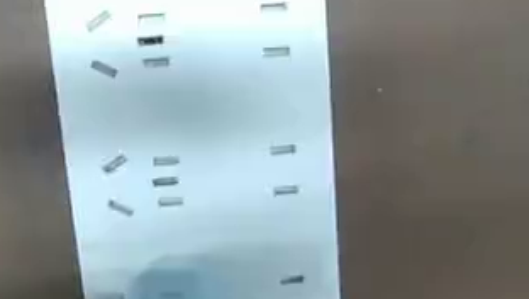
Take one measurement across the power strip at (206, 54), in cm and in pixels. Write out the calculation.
Actual span ~ 8.0 cm
Edge pixels: (52, 64), (325, 48)
Span in the image = sqrt((325 - 52)**2 + (64 - 48)**2) = 273 px
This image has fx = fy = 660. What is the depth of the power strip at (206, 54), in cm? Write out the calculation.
Depth = focal length * actual span / span in the image = 660 * 8.0 / 273 = 19.3 cm
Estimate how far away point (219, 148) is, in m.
0.196
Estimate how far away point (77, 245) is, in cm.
22.0
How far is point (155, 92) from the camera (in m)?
0.193
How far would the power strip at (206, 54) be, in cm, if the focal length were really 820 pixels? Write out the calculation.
Depth = focal length * actual span / span in the image = 820 * 8.0 / 273 = 24.0 cm
